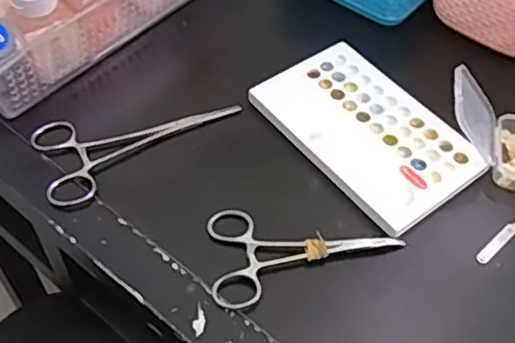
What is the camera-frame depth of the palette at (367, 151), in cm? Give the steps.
Edges: (296, 63), (444, 205)
Real size across the line of sight ~ 14.7 cm
Size in pixels = sqrt((444 - 296)**2 + (205 - 63)**2) = 205 px
Focal length ~ 640 px
Distance = focal length * real size / size in pixels = 640 * 14.7 / 205 = 45.9 cm
